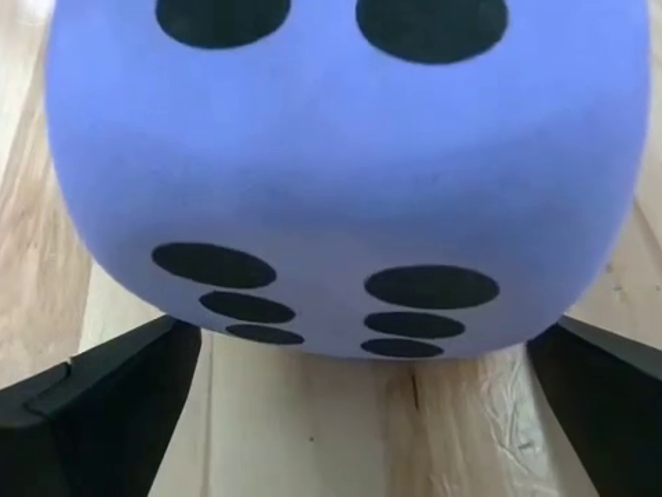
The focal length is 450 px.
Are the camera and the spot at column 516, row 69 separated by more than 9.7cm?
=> no
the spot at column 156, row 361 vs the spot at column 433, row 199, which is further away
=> the spot at column 156, row 361
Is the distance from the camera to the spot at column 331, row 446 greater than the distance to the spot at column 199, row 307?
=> yes
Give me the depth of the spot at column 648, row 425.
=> roughly 7.3cm
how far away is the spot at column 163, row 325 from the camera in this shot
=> roughly 9.2cm
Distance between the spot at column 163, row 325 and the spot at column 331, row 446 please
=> roughly 4.7cm
